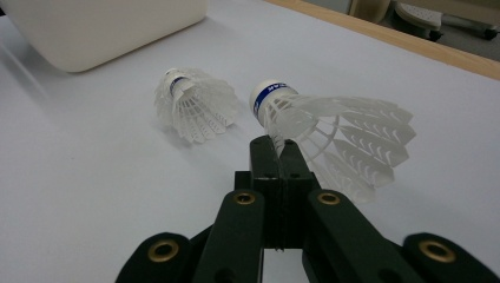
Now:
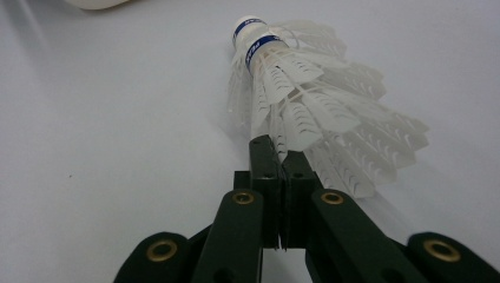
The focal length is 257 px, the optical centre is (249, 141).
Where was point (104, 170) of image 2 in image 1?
[91, 155]
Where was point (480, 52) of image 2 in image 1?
[306, 74]
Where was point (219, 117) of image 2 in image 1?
[158, 122]
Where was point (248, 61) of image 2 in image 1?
[170, 90]
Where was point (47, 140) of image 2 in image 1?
[55, 145]
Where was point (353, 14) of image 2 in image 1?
[239, 61]
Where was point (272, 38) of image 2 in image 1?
[181, 77]
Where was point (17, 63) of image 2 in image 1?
[28, 108]
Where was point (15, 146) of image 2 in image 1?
[36, 151]
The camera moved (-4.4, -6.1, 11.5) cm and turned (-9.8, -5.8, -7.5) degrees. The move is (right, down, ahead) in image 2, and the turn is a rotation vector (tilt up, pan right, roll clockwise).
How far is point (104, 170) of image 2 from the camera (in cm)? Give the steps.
Same point in image 1: (91, 155)
Lens distortion: small
With the camera's turn undone = (91, 155) rotated by (9.8, 5.8, 7.5) degrees = (126, 93)
Disparity in y = 93 − 170 = -77 px
Pixels from centre = 93 − 141 = -48 px
Depth = (focal length × move down − pixels from centre × move ahead) ÷ disparity = (257 × (-6.1) − (-48) × 11.5) ÷ (-77) = (-1567.7 − (-552)) ÷ (-77) = -1015.7 ÷ (-77) = 13.2 cm
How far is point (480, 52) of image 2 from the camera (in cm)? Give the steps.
Same point in image 1: (306, 74)
Lens distortion: small
With the camera's turn undone = (306, 74) rotated by (9.8, 5.8, 7.5) degrees = (351, 32)
Disparity in x = 351 − 480 = -129 px
Pixels from centre = 351 − 249 = 102 px
Depth = (focal length × move right − pixels from centre × move ahead) ÷ disparity = (257 × (-4.4) − 102 × 11.5) ÷ (-129) = (-1130.8 − 1173) ÷ (-129) = -2303.8 ÷ (-129) = 17.9 cm
